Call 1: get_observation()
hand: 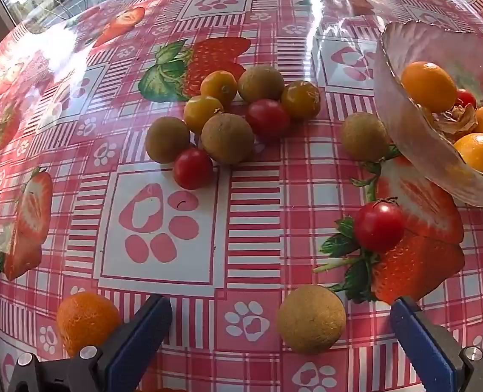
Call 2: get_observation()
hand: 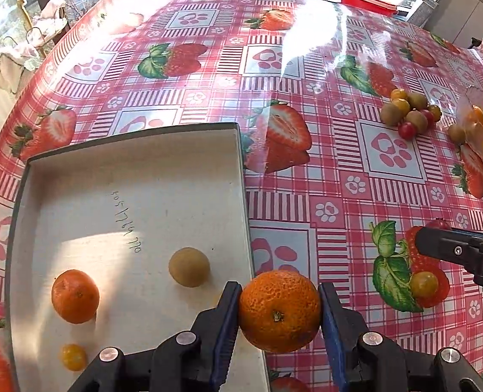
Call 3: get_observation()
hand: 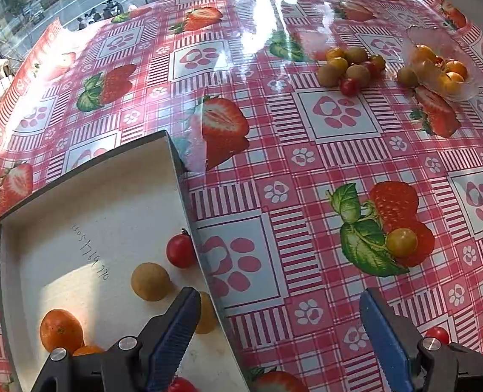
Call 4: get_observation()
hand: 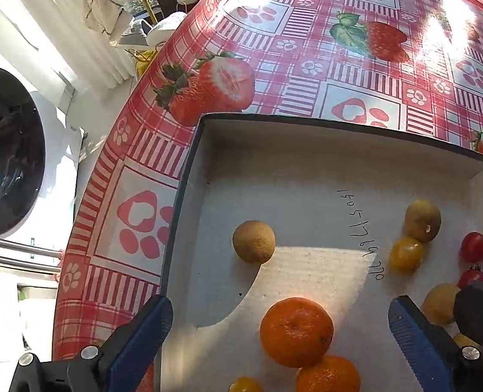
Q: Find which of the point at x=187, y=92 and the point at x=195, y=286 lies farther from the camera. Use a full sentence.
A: Of the two, the point at x=187, y=92 and the point at x=195, y=286, the farther is the point at x=187, y=92.
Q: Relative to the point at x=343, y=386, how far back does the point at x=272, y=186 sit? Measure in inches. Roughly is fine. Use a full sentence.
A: Measured from the camera, the point at x=272, y=186 sits behind the point at x=343, y=386 by 3 inches.
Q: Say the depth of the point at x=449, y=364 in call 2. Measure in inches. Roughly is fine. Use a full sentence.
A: The camera sees the point at x=449, y=364 in call 2 at a depth of 2 inches.
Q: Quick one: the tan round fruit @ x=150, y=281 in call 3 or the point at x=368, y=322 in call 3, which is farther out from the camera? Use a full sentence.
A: Of the point at x=368, y=322 in call 3 and the tan round fruit @ x=150, y=281 in call 3, the one with the larger depth is the tan round fruit @ x=150, y=281 in call 3.
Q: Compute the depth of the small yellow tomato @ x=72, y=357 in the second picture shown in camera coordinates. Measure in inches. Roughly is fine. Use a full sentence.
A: The small yellow tomato @ x=72, y=357 in the second picture shown lies at roughly 5 inches from the camera.
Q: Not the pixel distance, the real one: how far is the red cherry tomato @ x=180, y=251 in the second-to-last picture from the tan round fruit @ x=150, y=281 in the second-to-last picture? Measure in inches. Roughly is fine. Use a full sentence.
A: A string stretched from the red cherry tomato @ x=180, y=251 in the second-to-last picture to the tan round fruit @ x=150, y=281 in the second-to-last picture would measure 1 inch.
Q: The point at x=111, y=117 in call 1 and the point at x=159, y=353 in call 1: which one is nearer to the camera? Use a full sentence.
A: Between the point at x=111, y=117 in call 1 and the point at x=159, y=353 in call 1, the one more in the foreground is the point at x=159, y=353 in call 1.
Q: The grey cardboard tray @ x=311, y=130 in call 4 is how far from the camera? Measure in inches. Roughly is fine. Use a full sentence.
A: The estimated depth of the grey cardboard tray @ x=311, y=130 in call 4 from the camera is 6 inches.
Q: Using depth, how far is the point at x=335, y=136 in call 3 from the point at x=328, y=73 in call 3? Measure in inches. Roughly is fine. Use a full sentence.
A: Measured point to point, the point at x=335, y=136 in call 3 and the point at x=328, y=73 in call 3 are 3 inches apart.
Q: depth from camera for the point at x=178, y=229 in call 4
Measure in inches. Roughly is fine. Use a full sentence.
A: From where the picture was taken, the point at x=178, y=229 in call 4 is about 6 inches away.
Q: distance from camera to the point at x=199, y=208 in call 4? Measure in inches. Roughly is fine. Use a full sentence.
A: The depth of the point at x=199, y=208 in call 4 is 7 inches.
